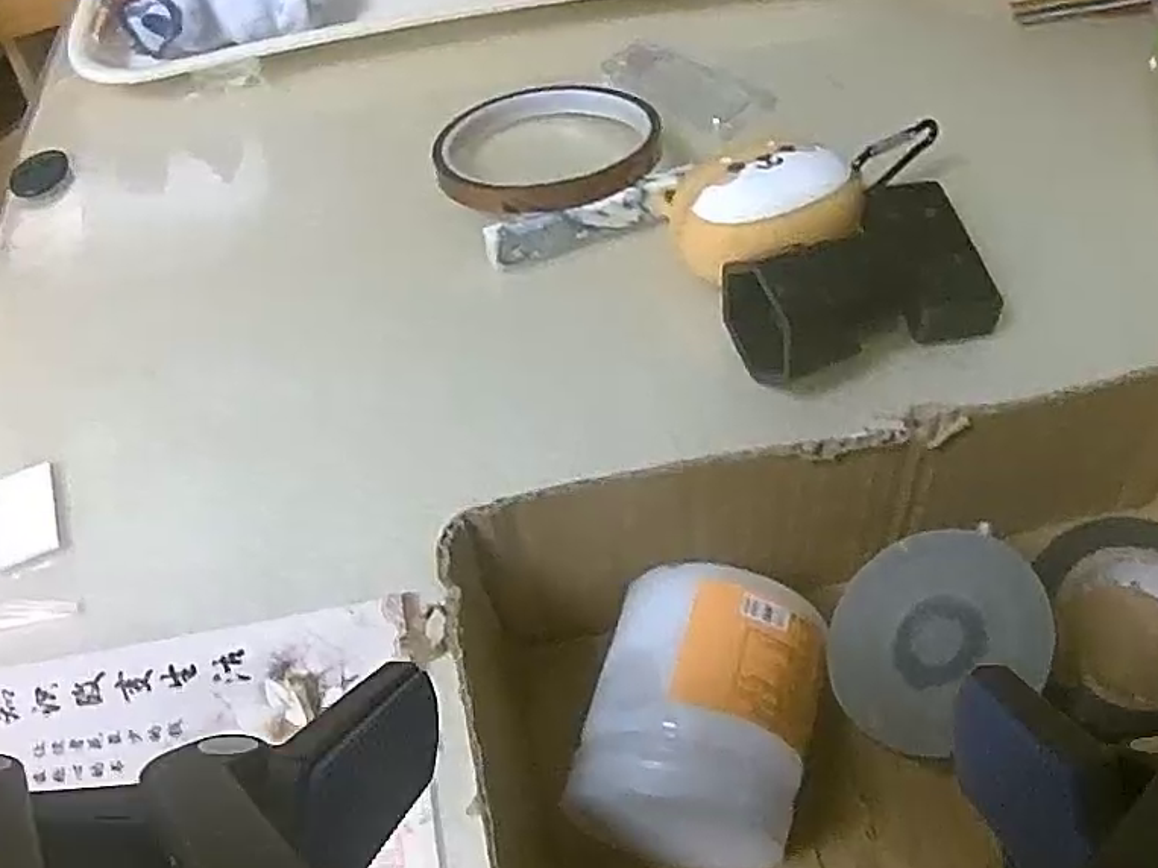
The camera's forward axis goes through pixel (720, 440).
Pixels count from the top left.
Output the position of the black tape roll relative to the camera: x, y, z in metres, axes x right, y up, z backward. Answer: (0.127, -0.036, -0.313)
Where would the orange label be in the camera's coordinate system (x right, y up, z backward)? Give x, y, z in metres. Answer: (0.011, -0.051, -0.255)
